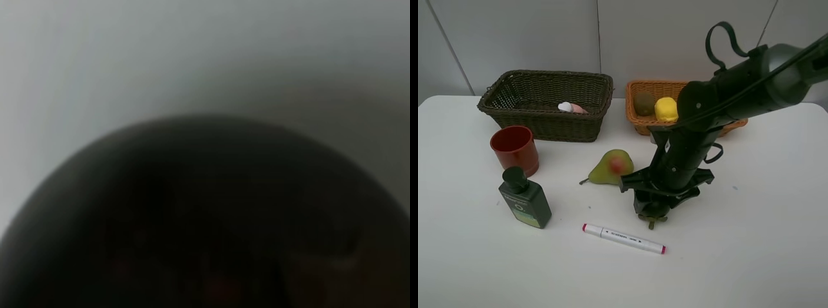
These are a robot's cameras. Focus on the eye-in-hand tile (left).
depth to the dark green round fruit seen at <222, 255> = 4 inches
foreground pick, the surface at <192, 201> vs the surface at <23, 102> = The surface at <192, 201>
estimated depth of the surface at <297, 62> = 6 inches
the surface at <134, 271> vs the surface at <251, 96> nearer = The surface at <134, 271>
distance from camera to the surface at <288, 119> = 6 inches
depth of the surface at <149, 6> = 6 inches
